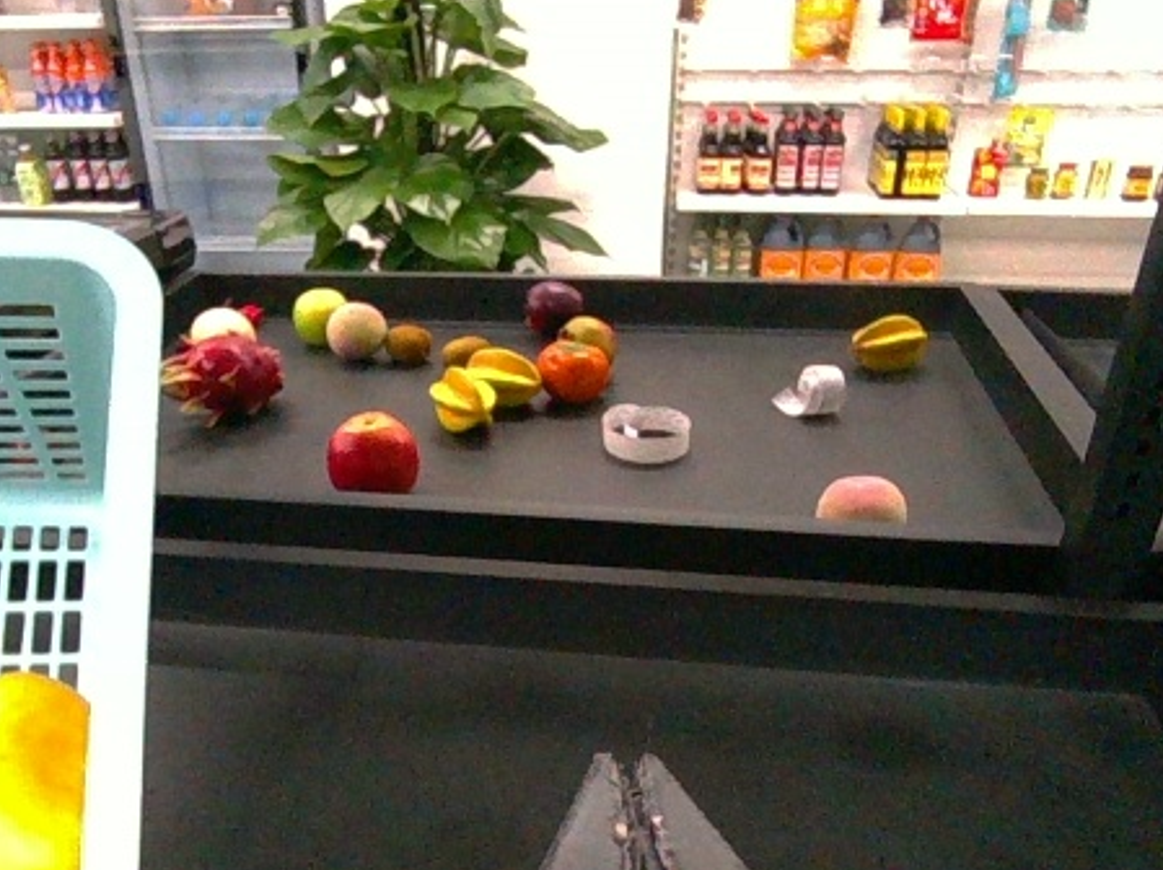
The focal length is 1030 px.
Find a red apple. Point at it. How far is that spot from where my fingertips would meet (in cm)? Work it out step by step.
Where the fingertips would meet: at (598, 779), depth ~ 10.0 cm
Red apple: at (374, 446), depth ~ 104.9 cm
Ahead = object depth - fingertip depth = 104.9 - 10.0 = 94.9 cm
Right of the fingertips ~ -15.3 cm
Down from the fingertips ~ -12.5 cm
Total distance = sqrt(ahead**2 + right**2 + down**2) = sqrt(94.9**2 + (-15.3)**2 + (-12.5)**2) = 96.9 cm
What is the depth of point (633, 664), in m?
0.82
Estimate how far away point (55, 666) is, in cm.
52.3
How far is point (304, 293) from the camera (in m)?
1.59
